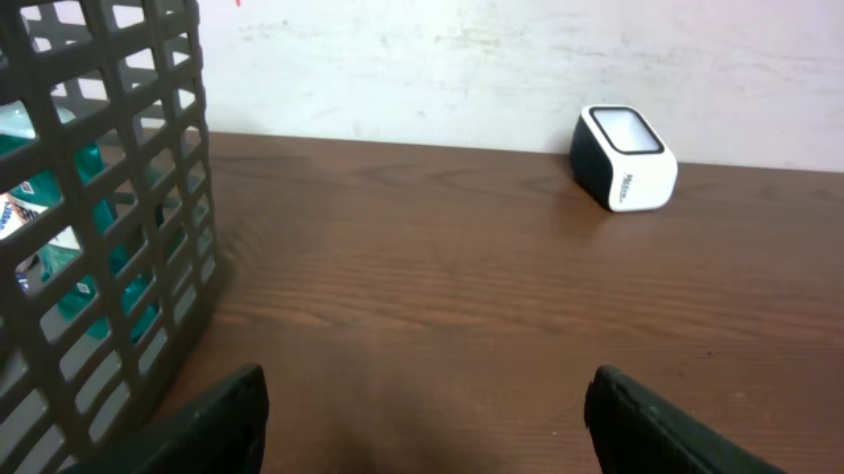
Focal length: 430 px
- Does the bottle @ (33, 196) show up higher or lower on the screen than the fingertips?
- Higher
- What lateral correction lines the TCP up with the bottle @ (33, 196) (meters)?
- Left by 0.190m
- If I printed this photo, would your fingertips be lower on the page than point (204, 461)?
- No
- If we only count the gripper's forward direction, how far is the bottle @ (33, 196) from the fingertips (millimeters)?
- 123mm
